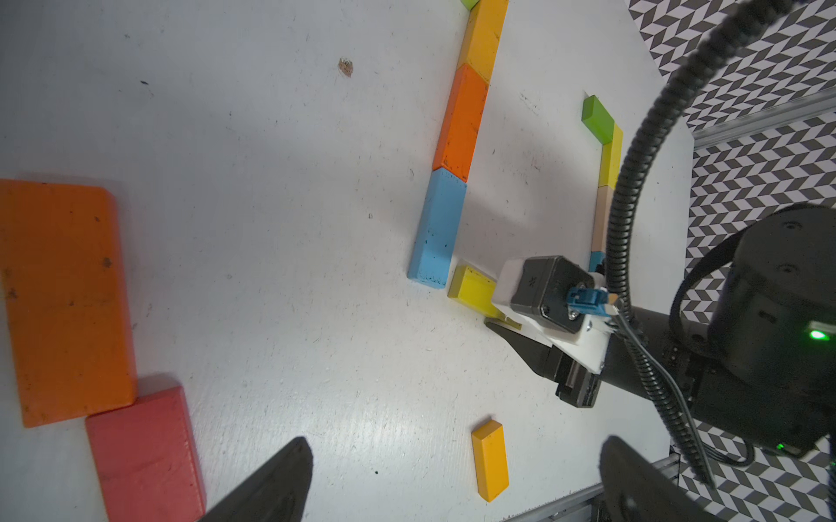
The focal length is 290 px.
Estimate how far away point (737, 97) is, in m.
0.613
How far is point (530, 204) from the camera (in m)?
0.329
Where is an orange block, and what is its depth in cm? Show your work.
Position in the image: (468, 95)
Opposite edges: (450, 172), (474, 71)
Size in the image = sqrt((474 - 450)^2 + (172 - 71)^2) = 104 px
Actual size: about 8.9 cm
Depth = focal length * actual size / size in the image = 290 * 8.9 / 104 = 24.8 cm
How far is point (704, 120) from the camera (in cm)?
67.8
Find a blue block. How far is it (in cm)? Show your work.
Position in the image: (445, 192)
Opposite edges: (425, 284), (451, 173)
Size in the image = sqrt((451 - 425)^2 + (284 - 173)^2) = 114 px
Actual size: about 8.8 cm
Depth = focal length * actual size / size in the image = 290 * 8.8 / 114 = 22.4 cm
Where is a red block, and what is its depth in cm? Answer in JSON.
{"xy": [140, 437], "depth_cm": 13.5}
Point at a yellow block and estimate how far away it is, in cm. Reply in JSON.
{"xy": [489, 437], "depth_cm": 27.6}
